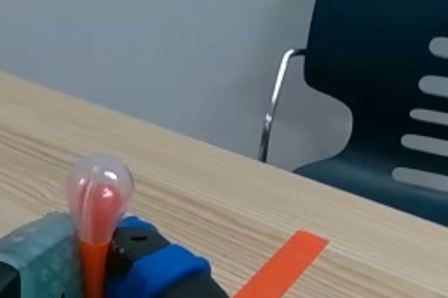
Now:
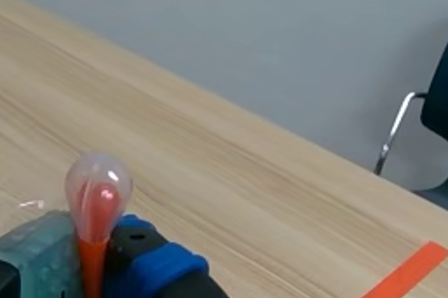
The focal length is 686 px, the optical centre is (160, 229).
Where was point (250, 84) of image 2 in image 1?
[110, 68]
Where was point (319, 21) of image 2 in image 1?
out of view
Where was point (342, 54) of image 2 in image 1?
[207, 19]
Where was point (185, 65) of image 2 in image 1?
[32, 56]
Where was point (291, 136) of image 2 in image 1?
[114, 117]
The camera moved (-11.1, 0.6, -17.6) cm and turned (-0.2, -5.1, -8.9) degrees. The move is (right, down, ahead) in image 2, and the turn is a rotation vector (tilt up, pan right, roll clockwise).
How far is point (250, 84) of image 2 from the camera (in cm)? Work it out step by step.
Match in image 1: (110, 68)
Lens distortion: small
Corrected for the turn = (110, 68) rotated by (0.2, 5.1, 8.9) degrees = (197, 65)
Shift in x = 197 - 250 = -53 px
Pixels from centre = 197 - 160 = 37 px
Depth = (focal length * move right - pixels from centre * move ahead) / shift = (686 * (-11.1) - 37 * (-17.6)) / (-53) = (-7614.6 - (-651.2)) / (-53) = -6963.4 / (-53) = 131.4 cm
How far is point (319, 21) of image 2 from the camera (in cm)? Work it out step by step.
Match in image 1: out of view, so can't triangulate
Depth ≈ 120.3 cm
